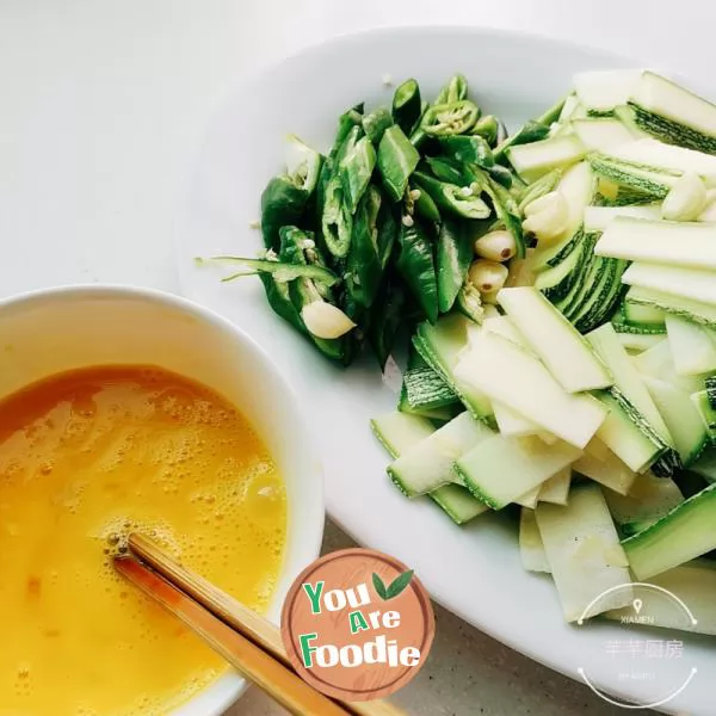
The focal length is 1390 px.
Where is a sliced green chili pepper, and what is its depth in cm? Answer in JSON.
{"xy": [279, 270], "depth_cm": 57.0}
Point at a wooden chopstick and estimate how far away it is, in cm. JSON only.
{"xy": [232, 628], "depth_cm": 43.8}
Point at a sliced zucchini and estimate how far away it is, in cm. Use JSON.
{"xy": [529, 389], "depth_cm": 53.3}
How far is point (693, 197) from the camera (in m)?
0.568
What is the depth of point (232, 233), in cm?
59.5
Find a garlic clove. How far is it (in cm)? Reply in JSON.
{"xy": [326, 320], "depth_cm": 56.0}
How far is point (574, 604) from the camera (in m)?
0.513
